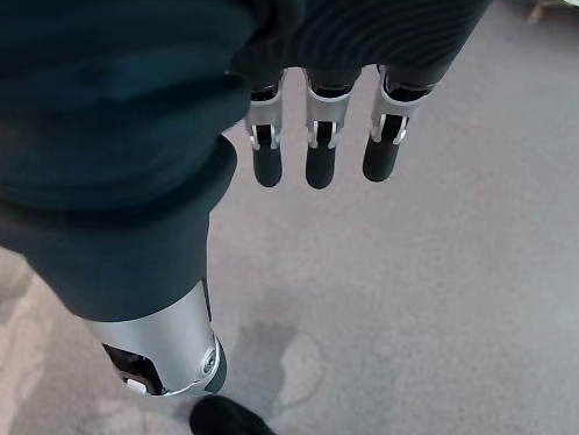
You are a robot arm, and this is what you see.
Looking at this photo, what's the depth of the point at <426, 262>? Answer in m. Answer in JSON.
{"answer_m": 0.650}

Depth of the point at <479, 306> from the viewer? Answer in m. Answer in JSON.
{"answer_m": 0.618}

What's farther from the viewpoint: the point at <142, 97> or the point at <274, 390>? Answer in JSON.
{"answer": "point at <274, 390>"}

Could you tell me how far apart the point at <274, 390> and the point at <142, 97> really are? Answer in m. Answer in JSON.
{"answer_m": 0.536}

